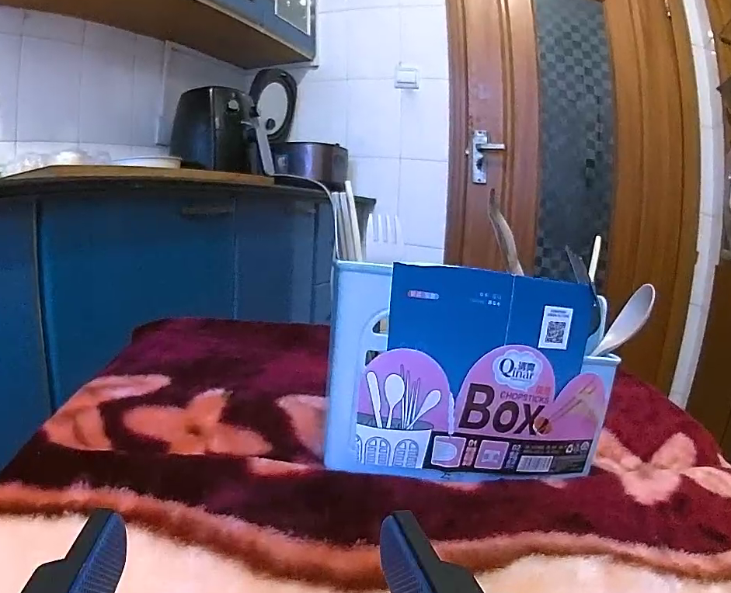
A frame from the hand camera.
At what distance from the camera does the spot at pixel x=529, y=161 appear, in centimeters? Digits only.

145.5

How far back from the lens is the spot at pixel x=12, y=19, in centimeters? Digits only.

79.9

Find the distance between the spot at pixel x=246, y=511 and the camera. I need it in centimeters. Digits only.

20.4

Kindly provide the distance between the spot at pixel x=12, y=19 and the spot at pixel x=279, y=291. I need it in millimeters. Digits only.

1003

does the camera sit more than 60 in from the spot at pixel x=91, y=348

no

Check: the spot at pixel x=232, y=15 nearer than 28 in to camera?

no

